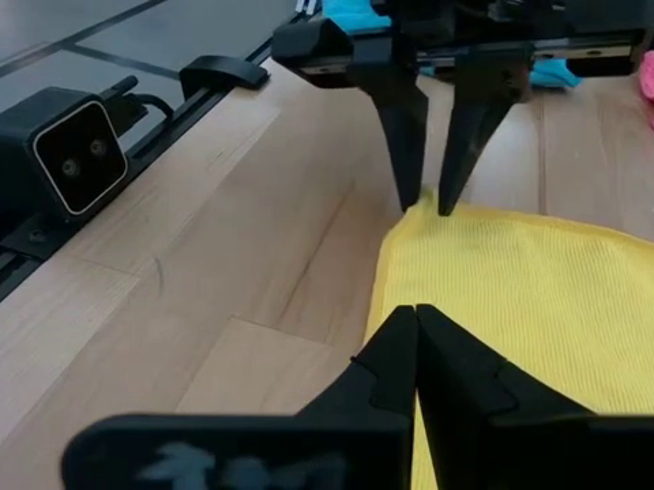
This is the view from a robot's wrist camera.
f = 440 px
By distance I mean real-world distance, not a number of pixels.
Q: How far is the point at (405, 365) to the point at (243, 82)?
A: around 30.0 cm
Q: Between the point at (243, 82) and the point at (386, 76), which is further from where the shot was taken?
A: the point at (243, 82)
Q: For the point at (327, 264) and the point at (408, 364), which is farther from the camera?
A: the point at (327, 264)
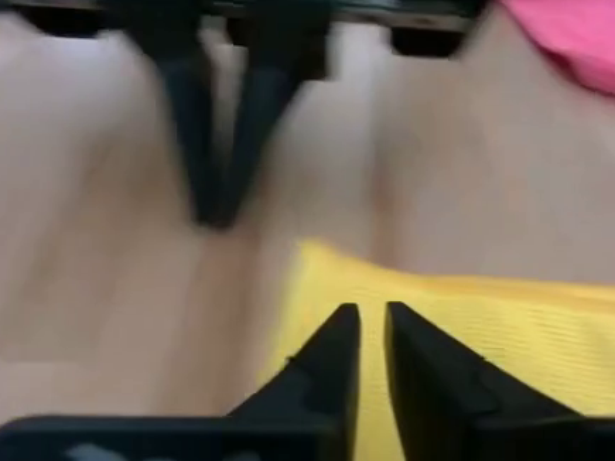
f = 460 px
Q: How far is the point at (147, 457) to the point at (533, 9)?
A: around 35.4 cm
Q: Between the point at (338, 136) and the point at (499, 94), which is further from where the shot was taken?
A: the point at (499, 94)
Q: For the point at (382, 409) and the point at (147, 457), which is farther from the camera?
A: the point at (382, 409)
